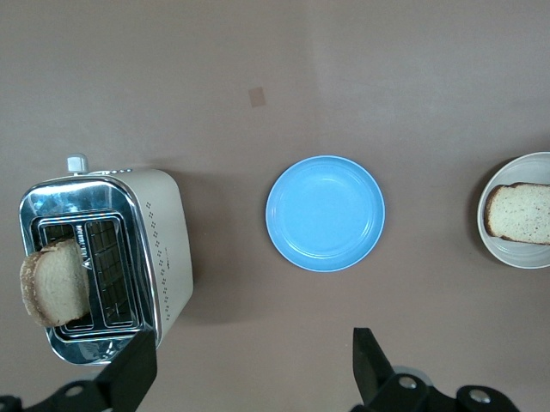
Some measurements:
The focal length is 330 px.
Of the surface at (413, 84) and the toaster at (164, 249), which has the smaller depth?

The toaster at (164, 249).

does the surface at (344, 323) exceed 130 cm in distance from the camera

No.

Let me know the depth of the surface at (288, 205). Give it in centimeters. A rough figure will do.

Approx. 57 cm.

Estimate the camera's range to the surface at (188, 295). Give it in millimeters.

Approx. 562 mm.

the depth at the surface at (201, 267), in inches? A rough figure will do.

Approx. 24 in.

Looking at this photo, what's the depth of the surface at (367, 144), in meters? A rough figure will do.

Approx. 0.56 m.

